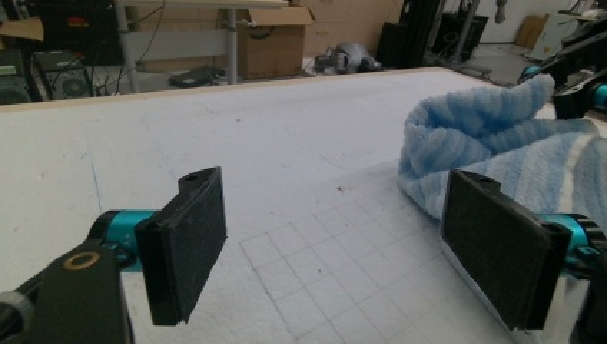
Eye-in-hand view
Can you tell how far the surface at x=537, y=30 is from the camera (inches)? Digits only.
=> 152.3
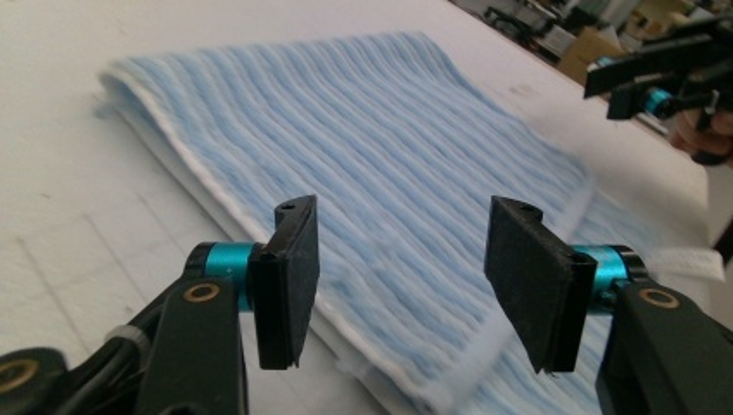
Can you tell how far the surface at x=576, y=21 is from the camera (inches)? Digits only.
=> 125.2
